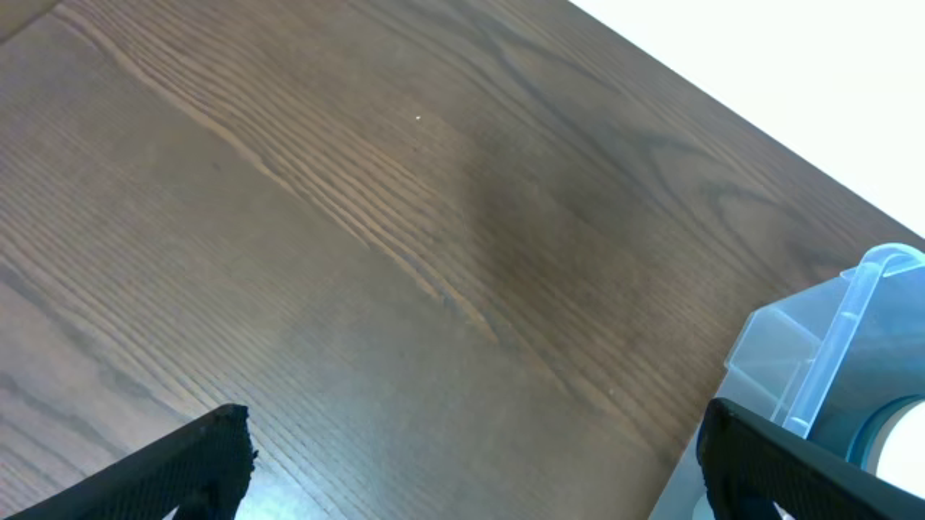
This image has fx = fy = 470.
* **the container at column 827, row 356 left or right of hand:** right
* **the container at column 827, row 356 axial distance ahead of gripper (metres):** 0.164
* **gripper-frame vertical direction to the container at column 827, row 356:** down
